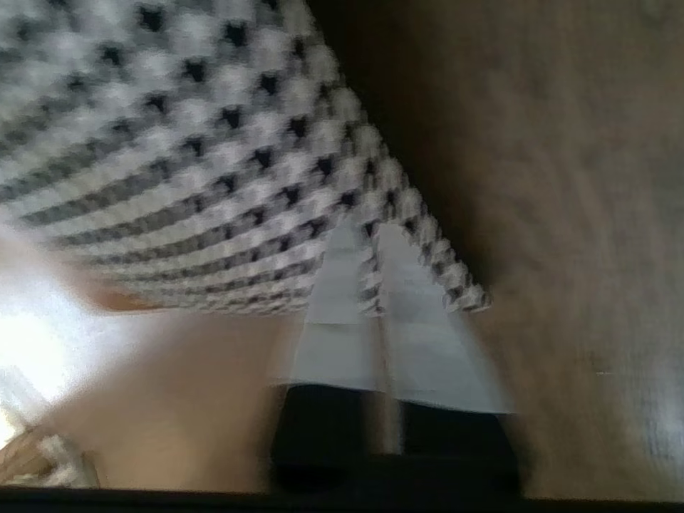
Point (x=594, y=122) lies at roughly 29.0 cm from the camera.
distance from point (x=594, y=122) to point (x=549, y=42) is roughly 5.7 cm
The segment joining point (x=475, y=266) and point (x=579, y=201) has a length of 9.4 cm.
The distance from the camera to point (x=475, y=266) is 38.0 cm.
Point (x=128, y=442) is at a depth of 103.8 cm.
The camera depth at point (x=549, y=42) is 28.2 cm.
